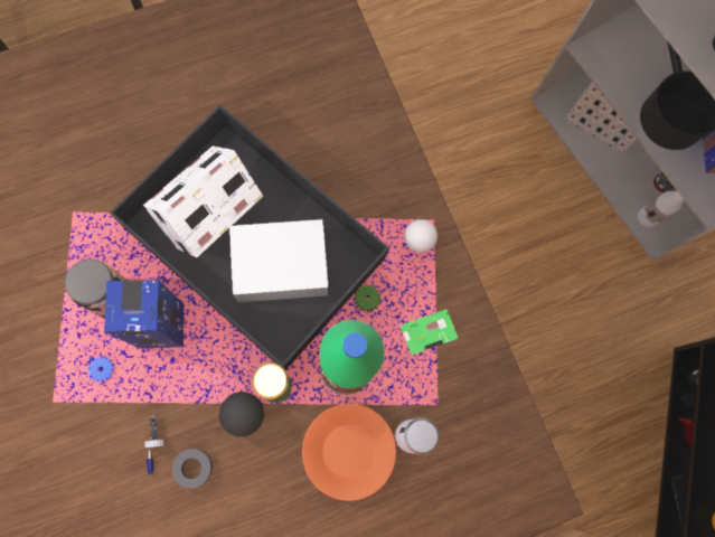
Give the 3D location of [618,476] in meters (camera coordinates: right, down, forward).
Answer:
(0.698, 0.555, 1.877)

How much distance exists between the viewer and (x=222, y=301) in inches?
46.84

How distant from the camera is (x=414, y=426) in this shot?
1.030 meters

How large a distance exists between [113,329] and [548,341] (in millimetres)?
1311

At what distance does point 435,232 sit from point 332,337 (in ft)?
1.137

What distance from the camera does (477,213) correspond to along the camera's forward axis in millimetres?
2029

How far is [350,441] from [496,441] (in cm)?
24.1

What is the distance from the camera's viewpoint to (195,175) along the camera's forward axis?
111.1cm

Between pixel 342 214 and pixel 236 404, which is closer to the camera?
pixel 236 404

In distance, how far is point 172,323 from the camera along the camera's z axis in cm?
109.1

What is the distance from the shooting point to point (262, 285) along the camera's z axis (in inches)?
44.33

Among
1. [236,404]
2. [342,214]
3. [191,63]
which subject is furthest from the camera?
[191,63]

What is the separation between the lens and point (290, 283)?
3.704ft

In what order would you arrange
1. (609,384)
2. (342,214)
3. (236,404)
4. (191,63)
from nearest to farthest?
(236,404)
(342,214)
(191,63)
(609,384)

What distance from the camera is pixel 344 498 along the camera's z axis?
1.110 m

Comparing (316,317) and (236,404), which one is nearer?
(236,404)

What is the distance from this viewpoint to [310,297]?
119.9 centimetres

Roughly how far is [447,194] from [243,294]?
104.3cm

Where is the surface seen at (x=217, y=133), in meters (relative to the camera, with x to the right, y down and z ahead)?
(-0.251, -0.242, 1.259)

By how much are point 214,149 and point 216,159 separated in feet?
0.135

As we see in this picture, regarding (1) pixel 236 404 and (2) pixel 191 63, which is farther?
(2) pixel 191 63

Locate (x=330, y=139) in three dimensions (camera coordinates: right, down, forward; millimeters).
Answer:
(-49, -234, 1272)

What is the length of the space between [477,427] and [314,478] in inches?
11.01
